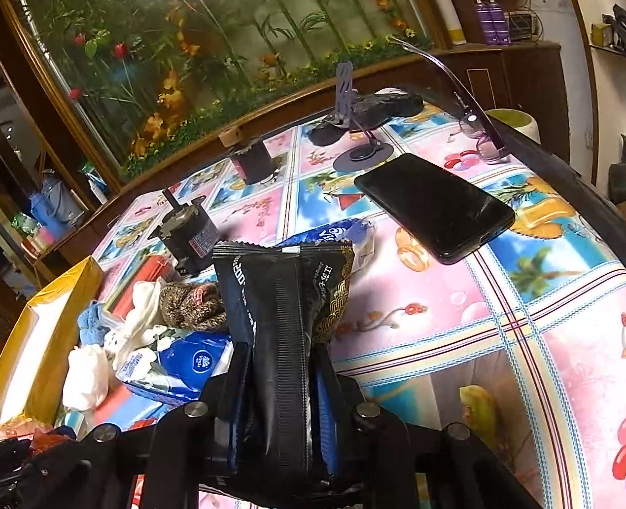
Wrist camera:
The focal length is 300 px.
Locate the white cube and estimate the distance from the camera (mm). I can't spot any white cube.
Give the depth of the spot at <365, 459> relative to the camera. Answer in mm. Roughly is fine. 64 millimetres
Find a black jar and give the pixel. <254, 164>
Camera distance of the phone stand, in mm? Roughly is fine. 380 millimetres
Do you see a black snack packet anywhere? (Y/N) Y
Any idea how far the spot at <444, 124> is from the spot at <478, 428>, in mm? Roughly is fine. 381 millimetres
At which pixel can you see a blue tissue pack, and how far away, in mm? <188, 366>, 166 millimetres
